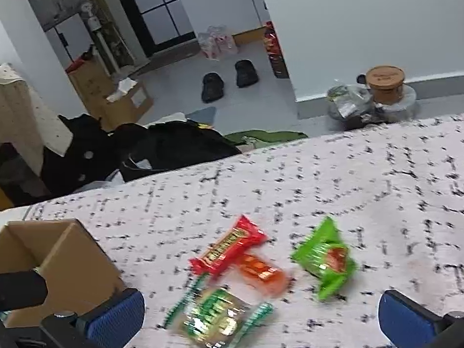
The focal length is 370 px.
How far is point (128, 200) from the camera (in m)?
0.477
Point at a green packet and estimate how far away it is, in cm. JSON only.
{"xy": [322, 255], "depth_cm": 26.7}
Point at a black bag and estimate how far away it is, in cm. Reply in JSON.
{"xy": [172, 145], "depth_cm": 116.7}
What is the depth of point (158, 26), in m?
2.926
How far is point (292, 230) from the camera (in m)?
0.335
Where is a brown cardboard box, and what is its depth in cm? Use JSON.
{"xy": [82, 277], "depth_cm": 30.2}
